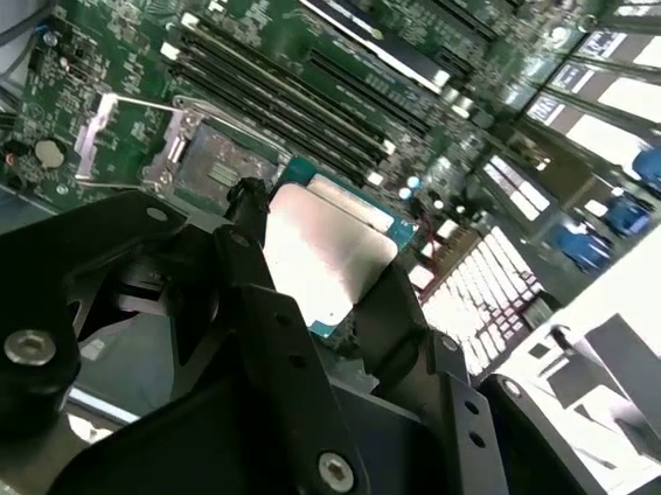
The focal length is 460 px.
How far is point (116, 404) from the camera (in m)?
0.242
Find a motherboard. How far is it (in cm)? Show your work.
Position in the image: (168, 98)
Edge pixels: (21, 107), (523, 107)
Span in the image = 523 - 21 = 502 px
True span ≈ 33.3 cm
Depth = focal length × true span / span in the image = 460 × 33.3 / 502 = 30.5 cm
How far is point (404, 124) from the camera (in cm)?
29.8
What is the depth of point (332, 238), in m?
0.148
